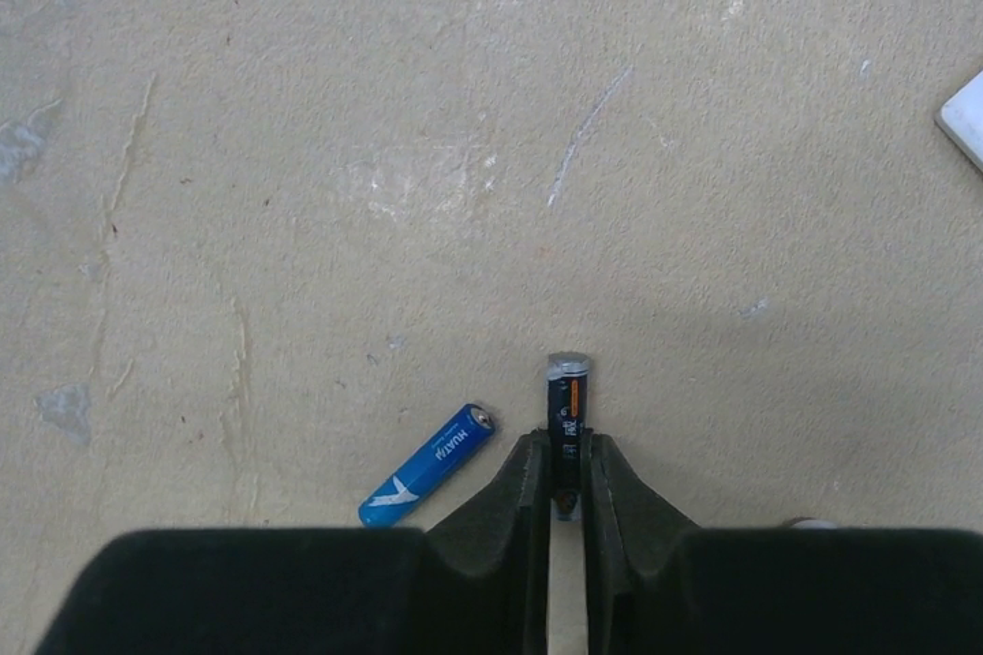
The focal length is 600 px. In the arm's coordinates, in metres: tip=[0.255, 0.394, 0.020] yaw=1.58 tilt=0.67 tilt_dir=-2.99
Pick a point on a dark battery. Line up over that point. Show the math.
Dark battery: pixel (567, 374)
Spot straight below the gripper: (571, 434)
Offset right in the image: about 0.000 m
Offset up in the image: about 0.018 m
Image right, in the arm's axes = (cos(yaw), sin(yaw)) = (cos(1.58), sin(1.58)) = (-0.009, 1.000)
Image up, in the arm's axes = (-sin(yaw), cos(yaw)) = (-1.000, -0.009)
Move = offset right * image right + offset up * image up = 0.000 * (-0.009, 1.000) + 0.018 * (-1.000, -0.009) = (-0.018, 0.000) m
Target = tip + move = (0.255, 0.394) + (-0.018, 0.000) = (0.237, 0.394) m
Distance to move = sqrt((-0.018)^2 + 0.000^2) = 0.018 m
Lined up before moving (within 0.02 m)? 0.018 < 0.02, so yes
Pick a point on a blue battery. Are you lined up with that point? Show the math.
Blue battery: pixel (438, 457)
Spot straight below the gripper: (571, 434)
Offset right in the image: about -0.031 m
Offset up in the image: about -0.004 m
Image right, in the arm's axes = (cos(yaw), sin(yaw)) = (cos(1.58), sin(1.58)) = (-0.009, 1.000)
Image up, in the arm's axes = (-sin(yaw), cos(yaw)) = (-1.000, -0.009)
Move = offset right * image right + offset up * image up = -0.031 * (-0.009, 1.000) + (-0.004) * (-1.000, -0.009) = (0.004, -0.031) m
Target = tip + move = (0.255, 0.394) + (0.004, -0.031) = (0.259, 0.363) m
Distance to move = sqrt(0.004^2 + (-0.031)^2) = 0.031 m
Lined up (within 0.02 m)? 0.031 >= 0.02, so no
